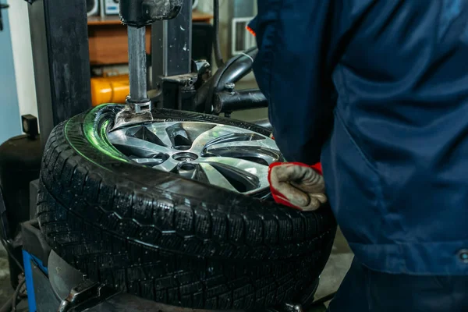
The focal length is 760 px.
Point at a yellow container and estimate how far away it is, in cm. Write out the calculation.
Pixel: (109, 89)
Endpoints: (91, 93), (129, 85)
Apparent size = √((129 - 91)² + (93 - 85)²) = 39 px
Actual size ≈ 20.3 cm
Depth = focal length × actual size / apparent size = 760 × 20.3 / 39 = 395.6 cm
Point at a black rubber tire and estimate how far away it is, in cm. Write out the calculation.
Pixel: (171, 225)
Endpoints: (40, 180), (316, 276)
Apparent size = √((316 - 40)² + (276 - 180)²) = 292 px
Actual size ≈ 55.2 cm
Depth = focal length × actual size / apparent size = 760 × 55.2 / 292 = 143.7 cm
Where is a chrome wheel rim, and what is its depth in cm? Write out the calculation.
Pixel: (201, 153)
Endpoints: (108, 136), (281, 159)
Apparent size = √((281 - 108)² + (159 - 136)²) = 175 px
Actual size ≈ 41.8 cm
Depth = focal length × actual size / apparent size = 760 × 41.8 / 175 = 181.5 cm
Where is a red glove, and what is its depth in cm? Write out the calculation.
Pixel: (297, 185)
Endpoints: (268, 172), (326, 198)
Apparent size = √((326 - 268)² + (198 - 172)²) = 64 px
Actual size ≈ 12.0 cm
Depth = focal length × actual size / apparent size = 760 × 12.0 / 64 = 142.5 cm
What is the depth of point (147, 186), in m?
1.44
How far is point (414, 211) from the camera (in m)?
1.27
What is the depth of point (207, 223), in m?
1.40
